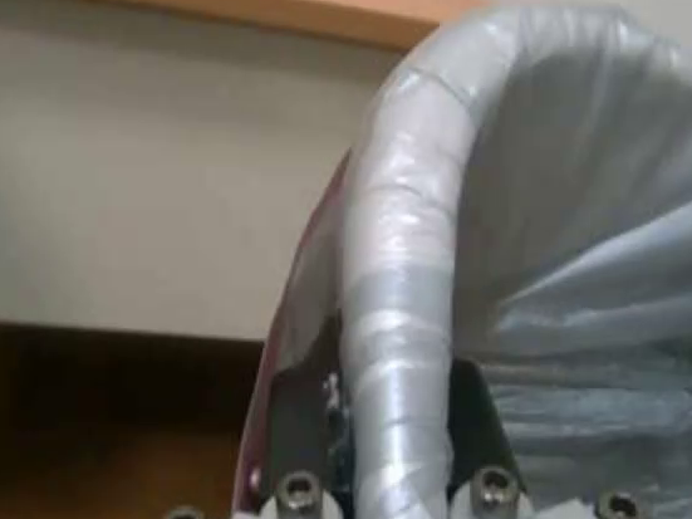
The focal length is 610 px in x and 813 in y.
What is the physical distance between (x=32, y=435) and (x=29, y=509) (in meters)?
0.08

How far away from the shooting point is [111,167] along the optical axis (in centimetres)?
34.1

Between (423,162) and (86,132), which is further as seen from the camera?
(86,132)

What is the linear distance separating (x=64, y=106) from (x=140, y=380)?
0.41 meters

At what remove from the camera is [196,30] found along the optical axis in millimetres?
321

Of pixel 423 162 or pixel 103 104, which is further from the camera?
pixel 103 104

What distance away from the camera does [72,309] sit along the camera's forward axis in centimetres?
36.4

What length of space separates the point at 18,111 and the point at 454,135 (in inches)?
11.20

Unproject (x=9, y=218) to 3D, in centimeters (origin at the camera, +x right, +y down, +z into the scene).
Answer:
(-19.1, -1.8, 34.0)

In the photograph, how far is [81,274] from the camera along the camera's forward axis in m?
0.36

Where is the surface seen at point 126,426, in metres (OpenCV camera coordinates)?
(-0.232, 0.133, 0.632)

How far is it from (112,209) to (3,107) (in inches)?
2.68

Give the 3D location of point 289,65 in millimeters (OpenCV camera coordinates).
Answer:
(-31, -78, 337)

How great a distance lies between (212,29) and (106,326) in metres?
0.15

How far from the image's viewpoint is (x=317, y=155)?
1.178 feet

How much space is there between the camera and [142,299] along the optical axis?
371mm

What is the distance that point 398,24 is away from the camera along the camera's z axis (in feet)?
1.07

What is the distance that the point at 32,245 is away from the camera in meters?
0.35

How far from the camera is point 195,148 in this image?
1.133ft

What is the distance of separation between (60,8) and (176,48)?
0.191ft
